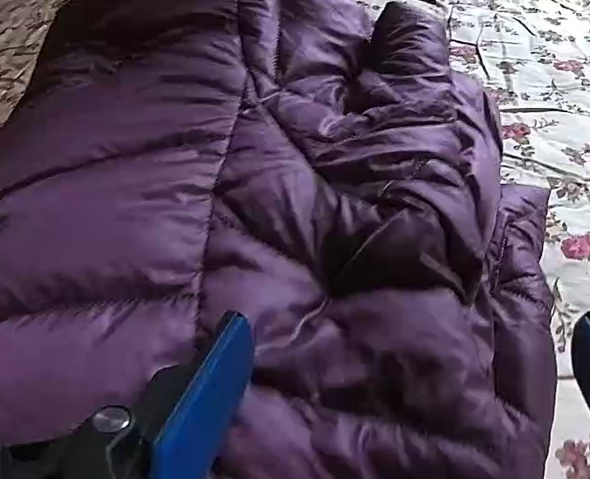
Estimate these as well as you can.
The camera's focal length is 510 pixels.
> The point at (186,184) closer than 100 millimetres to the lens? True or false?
false
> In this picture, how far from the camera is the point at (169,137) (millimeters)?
176
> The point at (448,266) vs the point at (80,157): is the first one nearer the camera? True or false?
true
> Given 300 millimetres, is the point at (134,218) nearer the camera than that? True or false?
true
